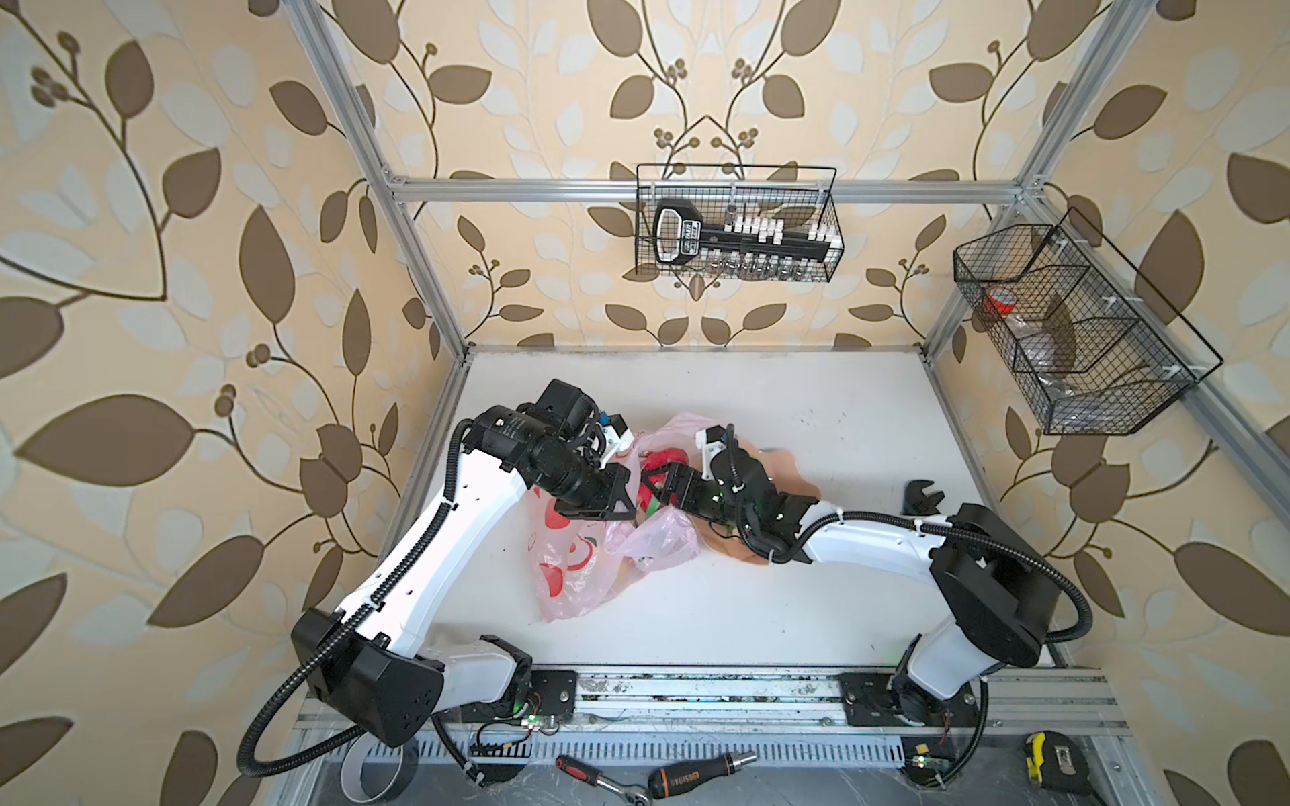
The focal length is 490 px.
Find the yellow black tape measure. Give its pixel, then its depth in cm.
(1053, 758), 68.1 cm
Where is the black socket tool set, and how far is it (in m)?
(741, 246), 0.859 m
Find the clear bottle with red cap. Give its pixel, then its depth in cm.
(1002, 303), 82.0 cm
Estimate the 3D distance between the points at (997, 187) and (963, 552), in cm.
77.2
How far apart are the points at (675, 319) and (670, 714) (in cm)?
80.4
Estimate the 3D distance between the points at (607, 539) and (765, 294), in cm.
70.7
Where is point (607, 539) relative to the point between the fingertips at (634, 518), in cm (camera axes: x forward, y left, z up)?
-2.6, 3.6, -2.2
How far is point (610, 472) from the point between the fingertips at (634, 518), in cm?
10.6
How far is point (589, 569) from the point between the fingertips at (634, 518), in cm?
12.2
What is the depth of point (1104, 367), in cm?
73.4
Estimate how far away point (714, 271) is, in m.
0.910
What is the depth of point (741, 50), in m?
0.770
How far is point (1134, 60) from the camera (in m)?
0.745
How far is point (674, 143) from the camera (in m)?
0.882
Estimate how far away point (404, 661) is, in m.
0.395
